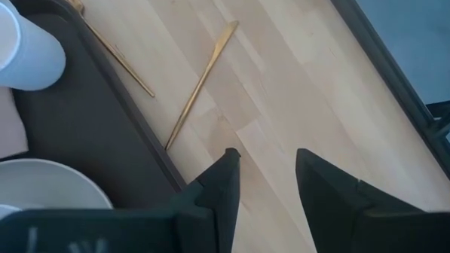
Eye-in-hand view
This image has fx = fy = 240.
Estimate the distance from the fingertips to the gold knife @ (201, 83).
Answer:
0.264 meters
